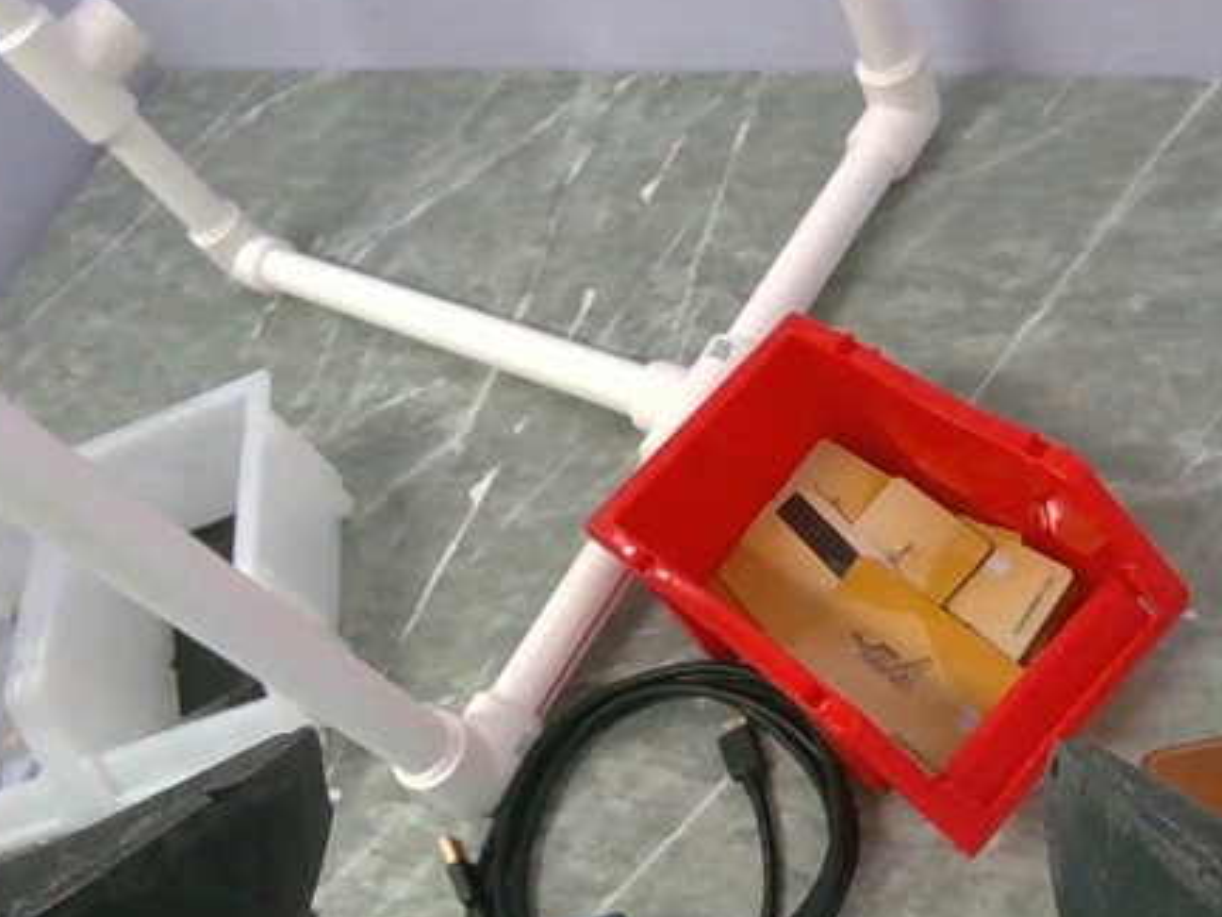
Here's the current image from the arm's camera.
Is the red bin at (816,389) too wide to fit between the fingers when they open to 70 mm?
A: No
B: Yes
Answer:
B
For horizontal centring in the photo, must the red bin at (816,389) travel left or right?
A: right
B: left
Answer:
B
